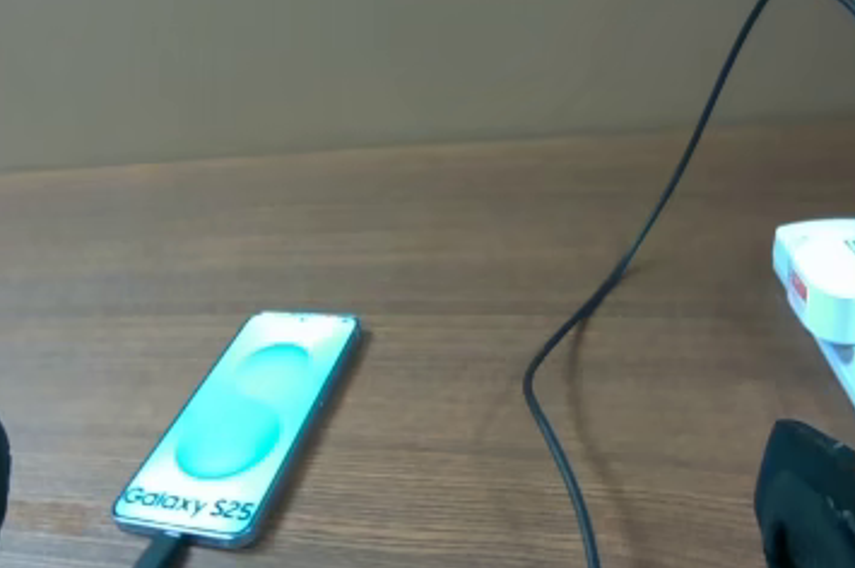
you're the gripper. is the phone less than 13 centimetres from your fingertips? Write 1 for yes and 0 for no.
0

